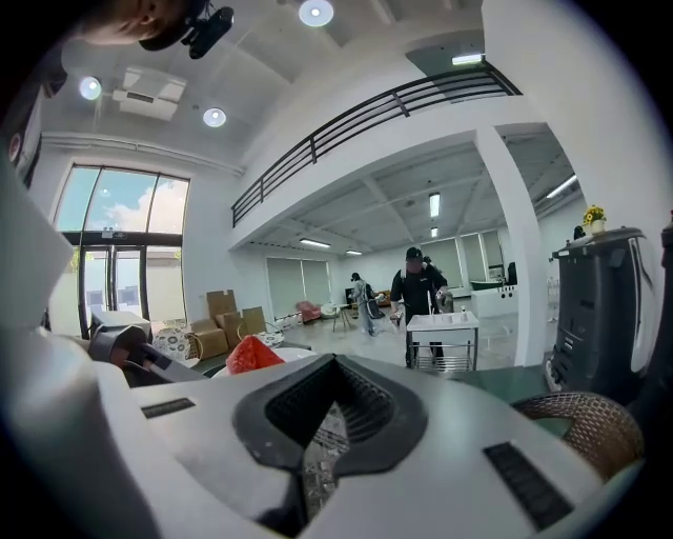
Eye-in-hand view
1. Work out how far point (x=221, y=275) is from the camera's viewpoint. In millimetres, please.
3396 millimetres from the camera.
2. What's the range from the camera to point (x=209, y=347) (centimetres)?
I'd say 218.9 centimetres.
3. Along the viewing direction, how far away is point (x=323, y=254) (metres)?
6.458 metres or so.
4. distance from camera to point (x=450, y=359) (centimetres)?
Point (x=450, y=359) sits about 168.7 centimetres away.
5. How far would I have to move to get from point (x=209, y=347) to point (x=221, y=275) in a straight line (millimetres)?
Somewhere around 1858 millimetres.
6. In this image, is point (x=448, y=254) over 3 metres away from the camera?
Yes
